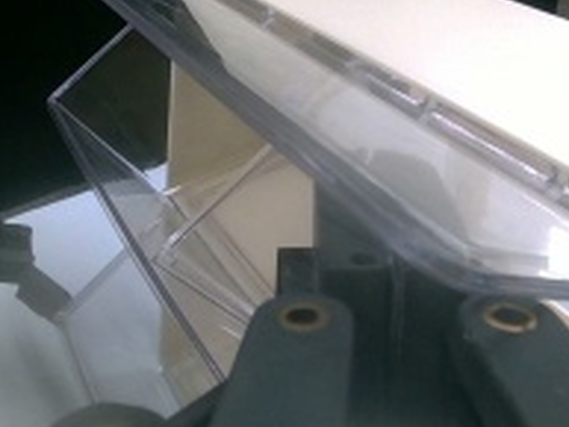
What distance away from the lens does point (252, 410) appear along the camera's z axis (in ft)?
0.19

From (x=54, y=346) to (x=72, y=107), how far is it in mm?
224

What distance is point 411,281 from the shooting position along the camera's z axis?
7.9 centimetres

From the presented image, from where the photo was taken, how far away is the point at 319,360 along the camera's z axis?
6.4cm

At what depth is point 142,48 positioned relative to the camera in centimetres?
29.5

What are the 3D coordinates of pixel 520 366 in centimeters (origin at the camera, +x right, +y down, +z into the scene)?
(2.3, 1.5, 6.2)

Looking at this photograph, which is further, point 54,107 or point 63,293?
point 63,293

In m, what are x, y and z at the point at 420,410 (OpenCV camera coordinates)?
(0.018, 0.026, 0.084)

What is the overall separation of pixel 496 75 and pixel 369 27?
0.05 meters

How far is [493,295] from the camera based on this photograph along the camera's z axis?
7.7 centimetres

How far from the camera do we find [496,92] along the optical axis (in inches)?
6.48

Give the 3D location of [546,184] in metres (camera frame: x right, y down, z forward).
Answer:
(0.059, -0.007, 0.141)

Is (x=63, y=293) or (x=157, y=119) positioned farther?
(x=63, y=293)

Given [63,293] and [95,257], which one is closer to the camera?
[63,293]

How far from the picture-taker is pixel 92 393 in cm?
32.2

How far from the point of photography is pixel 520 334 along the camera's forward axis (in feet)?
0.22

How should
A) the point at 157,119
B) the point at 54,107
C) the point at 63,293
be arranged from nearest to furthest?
the point at 54,107, the point at 157,119, the point at 63,293

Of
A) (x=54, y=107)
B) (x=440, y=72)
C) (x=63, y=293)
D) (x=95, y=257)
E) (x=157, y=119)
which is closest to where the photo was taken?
(x=440, y=72)

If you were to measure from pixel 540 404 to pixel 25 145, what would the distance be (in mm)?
1232

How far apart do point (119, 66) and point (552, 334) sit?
26.0 centimetres

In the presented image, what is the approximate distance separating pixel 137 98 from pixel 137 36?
0.099ft

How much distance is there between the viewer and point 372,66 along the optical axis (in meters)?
0.19
